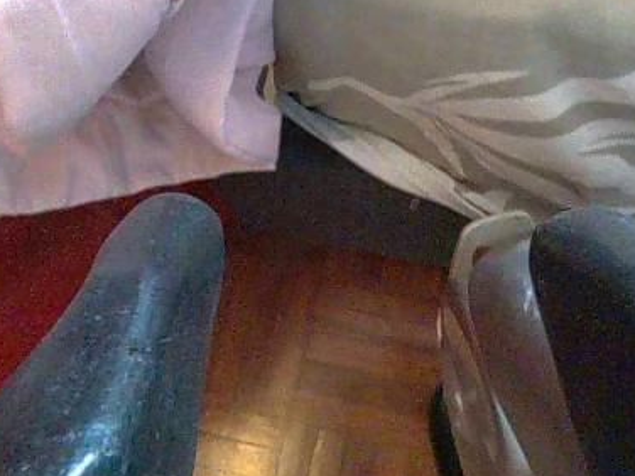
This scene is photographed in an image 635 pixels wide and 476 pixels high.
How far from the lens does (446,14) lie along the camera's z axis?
21.6 centimetres

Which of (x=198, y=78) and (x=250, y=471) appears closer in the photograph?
(x=198, y=78)

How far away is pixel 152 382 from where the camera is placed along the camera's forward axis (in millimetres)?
65

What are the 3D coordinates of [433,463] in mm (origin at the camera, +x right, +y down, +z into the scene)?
(91, 178, 546)

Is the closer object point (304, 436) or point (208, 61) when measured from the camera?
point (208, 61)

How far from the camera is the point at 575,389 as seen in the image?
0.302ft

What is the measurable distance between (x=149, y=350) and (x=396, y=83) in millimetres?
211

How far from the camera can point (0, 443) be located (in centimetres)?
5.8

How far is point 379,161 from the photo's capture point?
13.28 inches

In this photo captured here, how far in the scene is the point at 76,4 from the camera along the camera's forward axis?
153 millimetres

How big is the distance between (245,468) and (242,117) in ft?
1.280

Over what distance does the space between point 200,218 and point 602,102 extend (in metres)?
0.186

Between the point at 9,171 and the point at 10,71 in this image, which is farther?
the point at 9,171

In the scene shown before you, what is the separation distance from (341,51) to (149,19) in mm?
104

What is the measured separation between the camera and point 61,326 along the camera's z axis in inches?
2.71

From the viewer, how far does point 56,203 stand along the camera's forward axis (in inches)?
10.57

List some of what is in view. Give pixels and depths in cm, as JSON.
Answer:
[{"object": "parquet floor", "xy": [309, 419], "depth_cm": 56.7}]

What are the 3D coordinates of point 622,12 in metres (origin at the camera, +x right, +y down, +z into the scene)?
(0.093, -0.069, 0.202)
